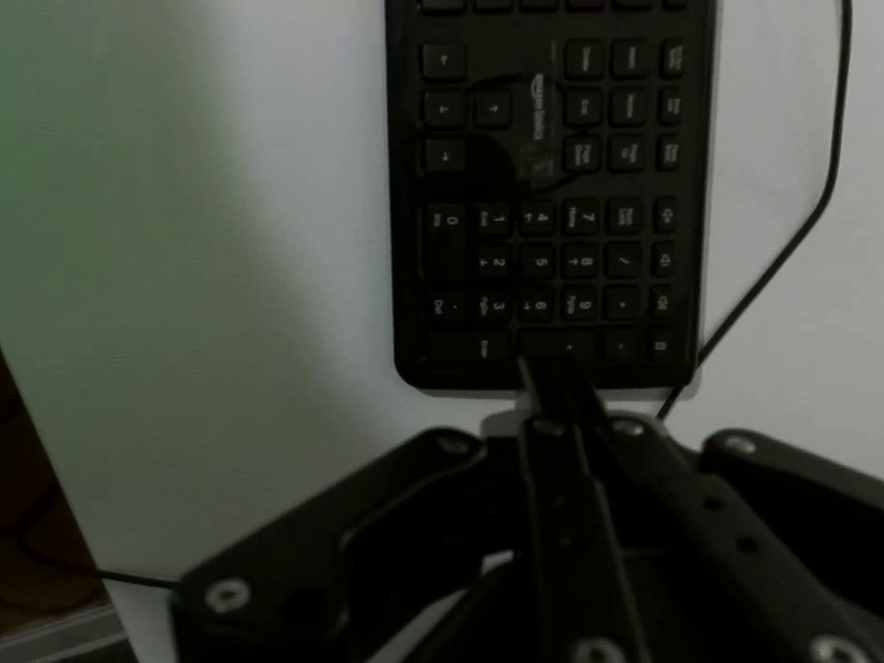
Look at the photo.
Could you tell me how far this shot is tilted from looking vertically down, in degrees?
13
